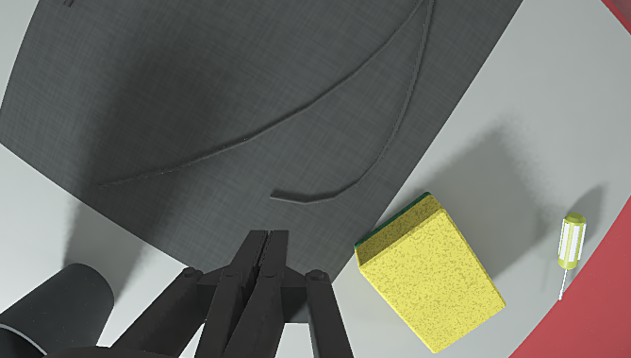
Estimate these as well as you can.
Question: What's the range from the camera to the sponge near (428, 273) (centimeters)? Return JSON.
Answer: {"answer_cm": 25.5}

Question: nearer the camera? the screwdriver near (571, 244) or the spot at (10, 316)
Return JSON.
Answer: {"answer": "spot at (10, 316)"}

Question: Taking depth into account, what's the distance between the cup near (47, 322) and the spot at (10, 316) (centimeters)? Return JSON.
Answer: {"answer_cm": 2.7}

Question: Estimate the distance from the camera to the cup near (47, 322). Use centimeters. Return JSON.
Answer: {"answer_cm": 20.8}

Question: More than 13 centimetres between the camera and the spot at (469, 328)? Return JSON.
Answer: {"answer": true}

